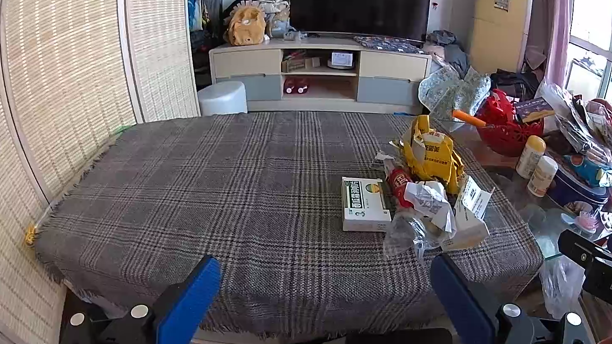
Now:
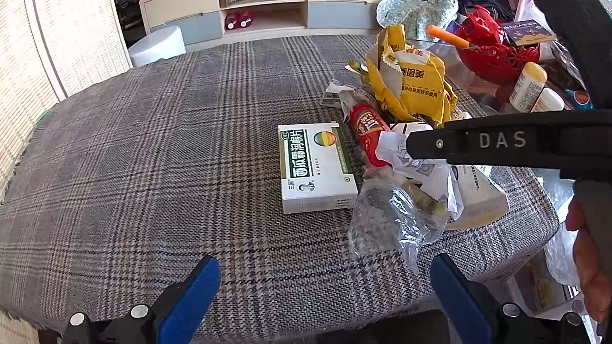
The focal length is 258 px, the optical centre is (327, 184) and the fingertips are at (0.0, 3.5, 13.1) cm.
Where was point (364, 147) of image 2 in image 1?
[397, 195]
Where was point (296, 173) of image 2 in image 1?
[353, 205]
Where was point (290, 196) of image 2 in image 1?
[349, 217]
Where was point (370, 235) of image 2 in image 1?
[396, 245]
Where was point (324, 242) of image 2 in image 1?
[367, 249]
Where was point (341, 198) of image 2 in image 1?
[380, 223]
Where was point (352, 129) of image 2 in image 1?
[390, 185]
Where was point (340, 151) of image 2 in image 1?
[382, 196]
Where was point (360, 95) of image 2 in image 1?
[397, 162]
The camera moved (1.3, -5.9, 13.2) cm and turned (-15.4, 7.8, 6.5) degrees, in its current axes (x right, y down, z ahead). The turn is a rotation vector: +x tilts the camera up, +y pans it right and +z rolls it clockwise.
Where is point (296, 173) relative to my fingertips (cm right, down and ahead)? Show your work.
In image 1: (353, 205)
Lens distortion: small
Without the rotation = (353, 205) rotated by (15.4, -7.8, -6.5) degrees = (316, 134)
Parallax in y = 134 − 173 = -39 px
Pixels from centre = 134 − 184 = -50 px
Depth = (focal length × move down − pixels from centre × move ahead) ÷ parallax = (258 × (-5.9) − (-50) × 13.2) ÷ (-39) = (-1522.2 − (-660)) ÷ (-39) = -862.2 ÷ (-39) = 22.1 cm
Right of the camera = (x − centre x) × depth ÷ focal length = (296 − 327) × 22.1 ÷ 258 = -2.7 cm
Down from the camera = (y − centre y) × depth ÷ focal length = (173 − 184) × 22.1 ÷ 258 = -0.9 cm
From the fingertips = (right, down, depth) − fingertips = (-2.7, -0.9, 22.1) − (0.0, 3.5, 13.1) = (-2.7, -4.4, 9.0) cm
Would the fingertips close on that exact spot? no
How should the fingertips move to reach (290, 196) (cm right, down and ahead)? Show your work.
In image 1: (349, 217)
Lens distortion: small
Without the rotation = (349, 217) rotated by (15.4, -7.8, -6.5) degrees = (313, 147)
Parallax in y = 147 − 196 = -49 px
Pixels from centre = 147 − 184 = -37 px
Depth = (focal length × move down − pixels from centre × move ahead) ÷ parallax = (258 × (-5.9) − (-37) × 13.2) ÷ (-49) = (-1522.2 − (-488.4)) ÷ (-49) = -1033.8 ÷ (-49) = 21.1 cm
Right of the camera = (x − centre x) × depth ÷ focal length = (290 − 327) × 21.1 ÷ 258 = -3.0 cm
Down from the camera = (y − centre y) × depth ÷ focal length = (196 − 184) × 21.1 ÷ 258 = 1.0 cm
From the fingertips = (right, down, depth) − fingertips = (-3.0, 1.0, 21.1) − (0.0, 3.5, 13.1) = (-3.0, -2.5, 8.0) cm
Would the fingertips close on that exact spot? no
